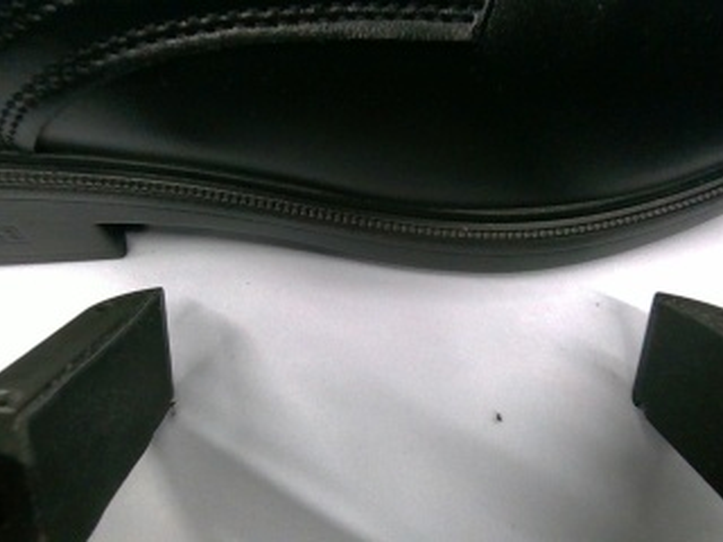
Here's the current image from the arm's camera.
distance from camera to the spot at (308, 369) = 4.2 inches
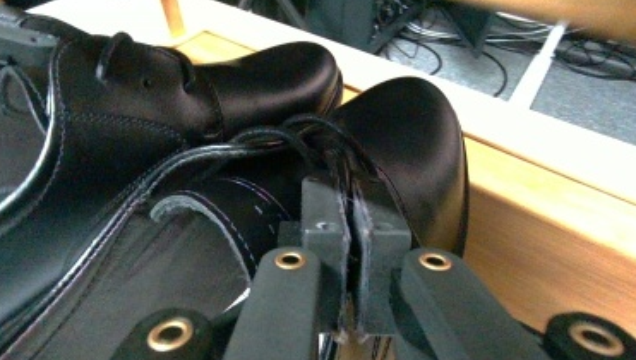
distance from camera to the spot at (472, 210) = 9.2 inches
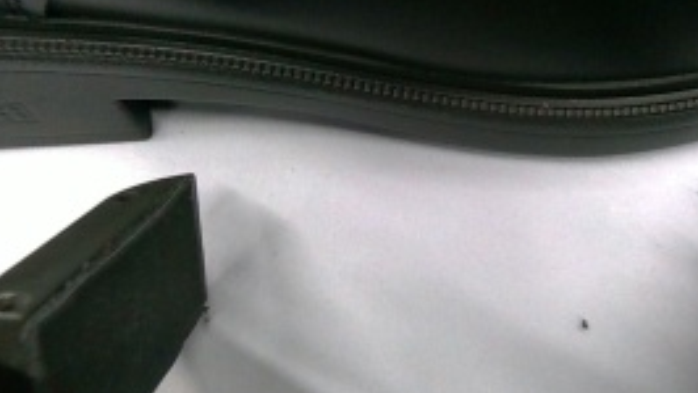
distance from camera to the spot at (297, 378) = 4.1 inches
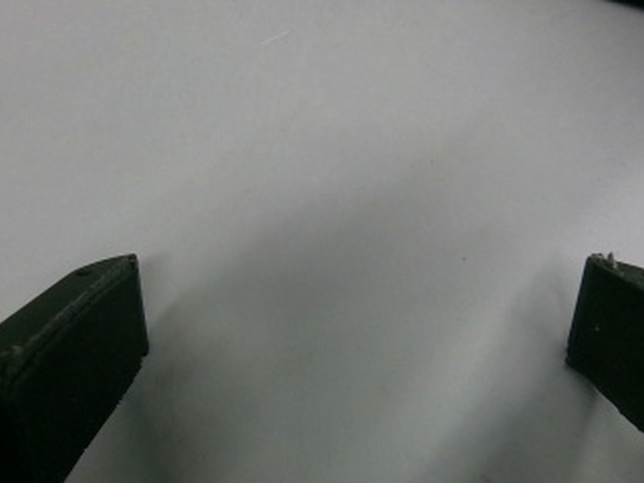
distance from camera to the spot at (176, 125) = 5.3 inches
